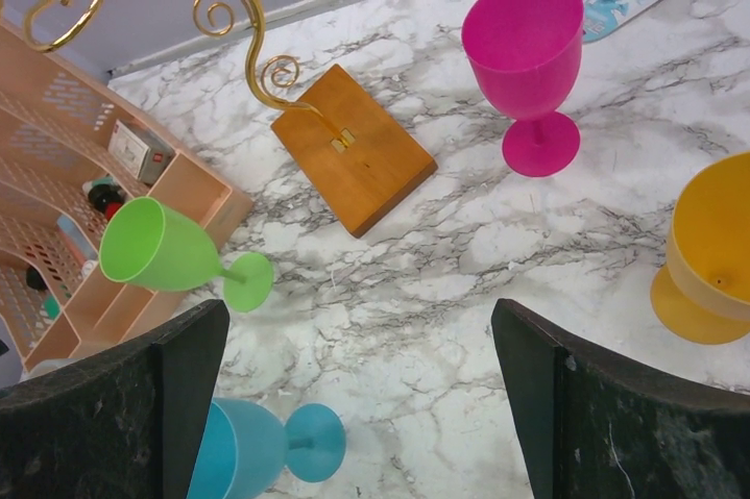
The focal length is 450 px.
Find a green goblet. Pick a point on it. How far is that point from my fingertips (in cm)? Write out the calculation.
Where the fingertips would meet: at (361, 310), depth ~ 14.9 cm
Green goblet: at (158, 255), depth ~ 39.5 cm
Ahead = object depth - fingertip depth = 39.5 - 14.9 = 24.6 cm
Right of the fingertips ~ -18.7 cm
Down from the fingertips ~ -1.6 cm
Total distance = sqrt(ahead**2 + right**2 + down**2) = sqrt(24.6**2 + (-18.7)**2 + (-1.6)**2) = 30.9 cm
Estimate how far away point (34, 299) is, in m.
0.67
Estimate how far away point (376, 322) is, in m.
0.47
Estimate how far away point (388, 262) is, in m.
0.48
